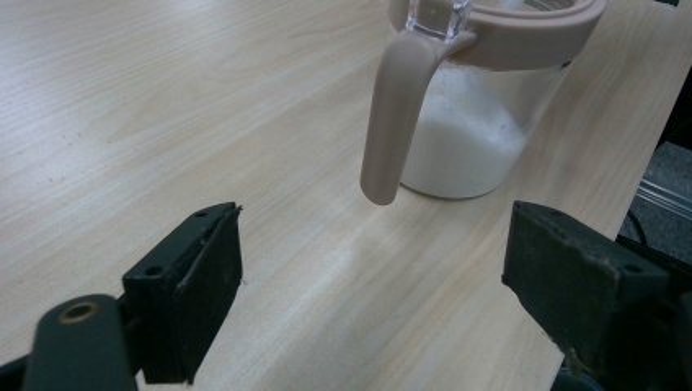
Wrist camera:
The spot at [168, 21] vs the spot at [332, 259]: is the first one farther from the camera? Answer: yes
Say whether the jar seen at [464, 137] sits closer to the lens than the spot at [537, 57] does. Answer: no
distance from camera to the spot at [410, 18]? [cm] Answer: 11.3
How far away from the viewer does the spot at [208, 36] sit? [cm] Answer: 27.9
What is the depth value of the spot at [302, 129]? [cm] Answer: 21.1
